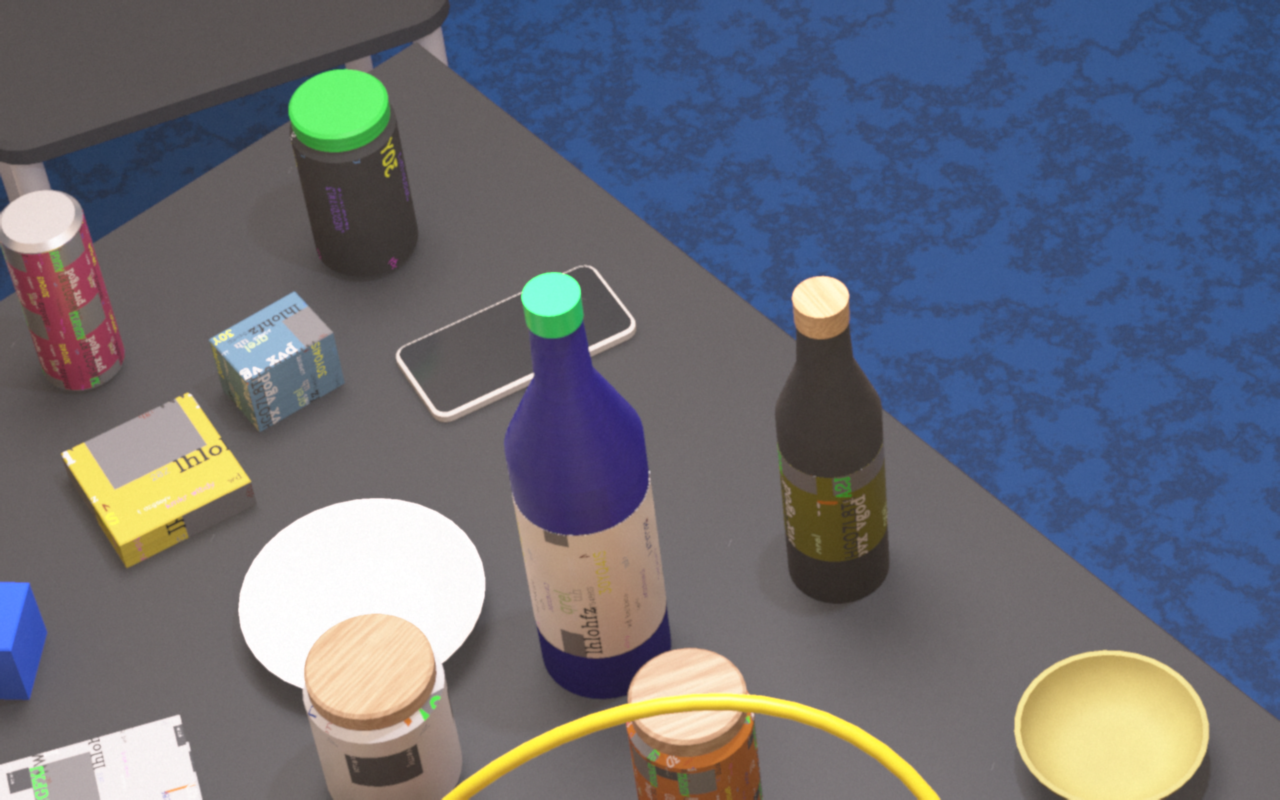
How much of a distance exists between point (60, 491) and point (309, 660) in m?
0.306

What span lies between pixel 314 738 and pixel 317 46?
1.253 metres

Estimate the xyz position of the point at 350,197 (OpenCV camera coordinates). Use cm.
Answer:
(-18.2, -12.7, 208.8)

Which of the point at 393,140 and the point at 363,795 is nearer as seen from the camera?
the point at 363,795

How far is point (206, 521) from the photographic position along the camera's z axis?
79.41 inches

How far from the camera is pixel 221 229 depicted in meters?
2.191

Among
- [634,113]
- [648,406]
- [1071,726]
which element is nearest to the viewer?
[1071,726]

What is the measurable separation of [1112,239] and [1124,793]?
1.599m

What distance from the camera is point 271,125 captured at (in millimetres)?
3592

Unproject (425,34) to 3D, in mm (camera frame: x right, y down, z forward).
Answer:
(-194, -331, 3014)

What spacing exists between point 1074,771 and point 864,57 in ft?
5.994

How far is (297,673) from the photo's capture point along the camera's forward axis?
192.2 centimetres

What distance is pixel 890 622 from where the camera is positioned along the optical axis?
1.930 meters

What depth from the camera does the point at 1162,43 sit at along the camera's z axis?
139.93 inches

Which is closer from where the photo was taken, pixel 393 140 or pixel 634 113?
pixel 393 140

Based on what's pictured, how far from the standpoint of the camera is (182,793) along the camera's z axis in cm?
186.0

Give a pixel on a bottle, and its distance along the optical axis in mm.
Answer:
[831, 455], 1842 mm

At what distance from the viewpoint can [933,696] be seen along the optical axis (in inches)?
74.53

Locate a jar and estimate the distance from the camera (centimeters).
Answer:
[694,738], 174.0 centimeters
